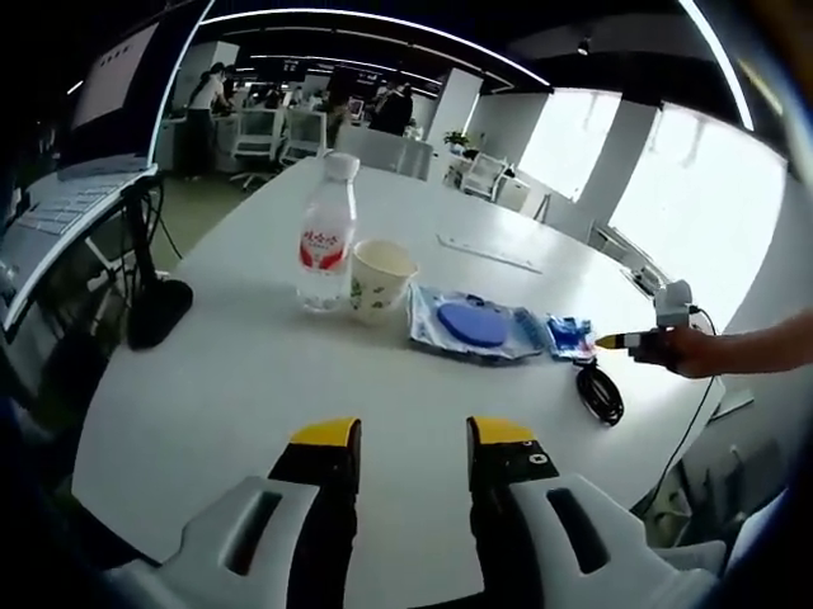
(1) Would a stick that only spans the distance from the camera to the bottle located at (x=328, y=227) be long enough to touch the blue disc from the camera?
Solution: no
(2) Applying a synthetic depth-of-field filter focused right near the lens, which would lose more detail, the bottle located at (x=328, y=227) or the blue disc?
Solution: the blue disc
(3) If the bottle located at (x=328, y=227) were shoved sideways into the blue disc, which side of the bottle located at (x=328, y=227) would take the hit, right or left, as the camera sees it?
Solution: right
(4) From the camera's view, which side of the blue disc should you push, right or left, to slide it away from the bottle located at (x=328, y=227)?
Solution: left
